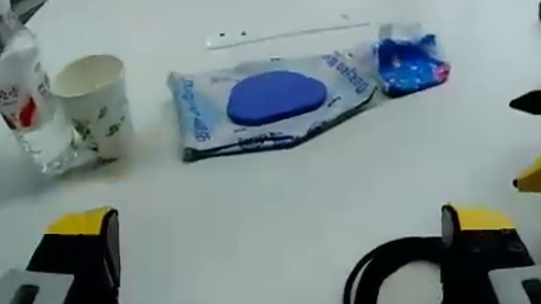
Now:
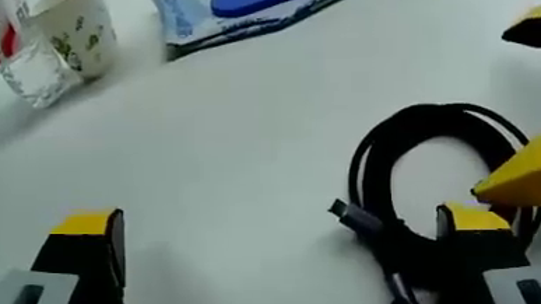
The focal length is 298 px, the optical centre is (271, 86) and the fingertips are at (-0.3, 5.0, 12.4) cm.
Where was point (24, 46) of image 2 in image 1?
[43, 121]
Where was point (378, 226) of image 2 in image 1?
out of view
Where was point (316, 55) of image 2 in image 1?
[323, 179]
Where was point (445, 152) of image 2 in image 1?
[424, 274]
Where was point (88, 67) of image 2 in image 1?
[105, 150]
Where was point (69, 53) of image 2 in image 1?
[87, 136]
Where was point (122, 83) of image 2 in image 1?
[137, 173]
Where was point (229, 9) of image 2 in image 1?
[245, 117]
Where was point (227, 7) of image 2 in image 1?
[243, 115]
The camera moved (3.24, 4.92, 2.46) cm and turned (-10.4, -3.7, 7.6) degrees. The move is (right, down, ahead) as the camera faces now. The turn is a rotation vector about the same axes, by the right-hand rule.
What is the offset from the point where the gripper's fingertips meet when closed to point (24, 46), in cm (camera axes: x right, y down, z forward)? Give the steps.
Match in image 1: (43, 121)
Lens distortion: too large to triangulate
Estimated depth ≈ 18.1 cm
Right of the camera ≈ -20.6 cm
Down from the camera ≈ -3.3 cm
From the fingertips = (right, down, depth) - fingertips = (-20.6, -3.3, 18.1) - (-0.3, 5.0, 12.4) = (-20.3, -8.3, 5.7) cm
Between the fingers? no
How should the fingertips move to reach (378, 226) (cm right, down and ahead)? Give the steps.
Match in image 1: out of view, so can't triangulate
Estimated depth ≈ 11.1 cm
Right of the camera ≈ 4.5 cm
Down from the camera ≈ 6.0 cm
From the fingertips = (right, down, depth) - fingertips = (4.5, 6.0, 11.1) - (-0.3, 5.0, 12.4) = (4.8, 1.0, -1.3) cm
Between the fingers? maybe
